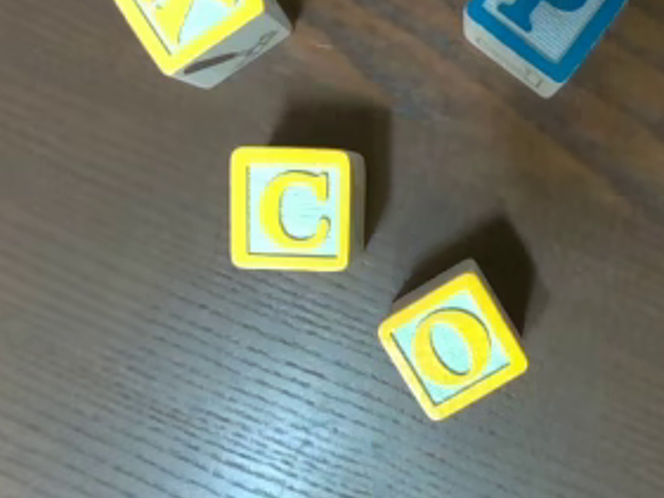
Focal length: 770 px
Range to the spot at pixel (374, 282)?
About 22.3 cm.
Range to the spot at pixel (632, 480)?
About 21.5 cm.
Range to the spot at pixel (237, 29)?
About 19.3 cm.
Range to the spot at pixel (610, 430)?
About 21.5 cm.
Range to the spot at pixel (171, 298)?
About 23.4 cm.
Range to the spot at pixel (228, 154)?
About 22.7 cm.
